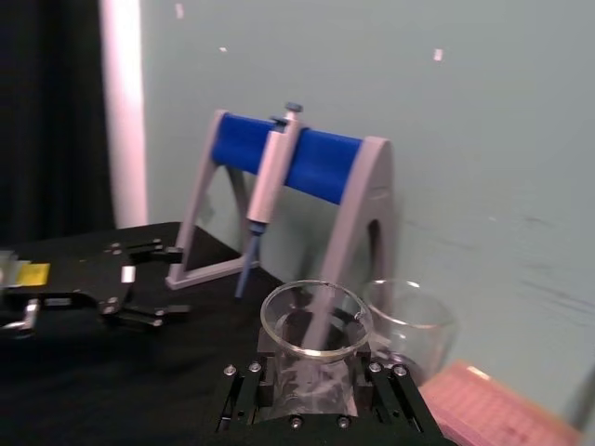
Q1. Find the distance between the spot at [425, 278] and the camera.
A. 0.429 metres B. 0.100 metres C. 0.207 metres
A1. A. 0.429 metres

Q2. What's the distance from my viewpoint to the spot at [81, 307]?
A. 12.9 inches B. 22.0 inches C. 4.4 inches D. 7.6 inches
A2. A. 12.9 inches

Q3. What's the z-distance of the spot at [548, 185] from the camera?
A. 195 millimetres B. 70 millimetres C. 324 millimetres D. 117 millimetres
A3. C. 324 millimetres

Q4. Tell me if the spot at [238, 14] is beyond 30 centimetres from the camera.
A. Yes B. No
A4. A. Yes

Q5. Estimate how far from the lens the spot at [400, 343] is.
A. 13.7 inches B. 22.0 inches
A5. A. 13.7 inches

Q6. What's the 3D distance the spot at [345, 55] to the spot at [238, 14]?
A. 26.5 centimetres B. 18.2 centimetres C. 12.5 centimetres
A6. A. 26.5 centimetres

